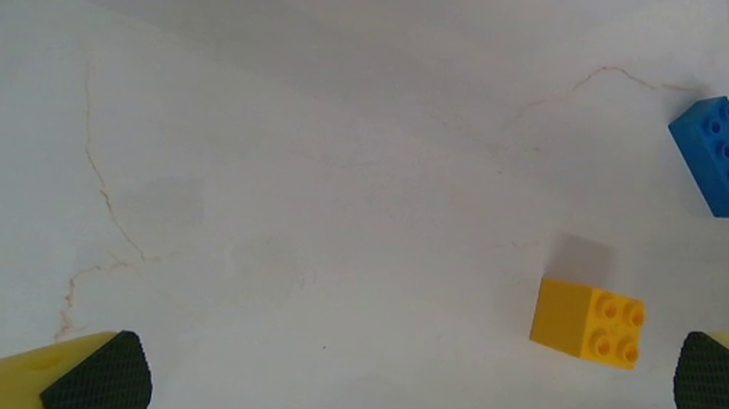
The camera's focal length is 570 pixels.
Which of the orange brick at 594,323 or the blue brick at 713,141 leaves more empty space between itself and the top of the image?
The orange brick
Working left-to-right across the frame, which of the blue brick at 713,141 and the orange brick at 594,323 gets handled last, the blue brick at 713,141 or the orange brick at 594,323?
The blue brick
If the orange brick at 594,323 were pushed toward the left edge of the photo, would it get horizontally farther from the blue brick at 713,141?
Yes
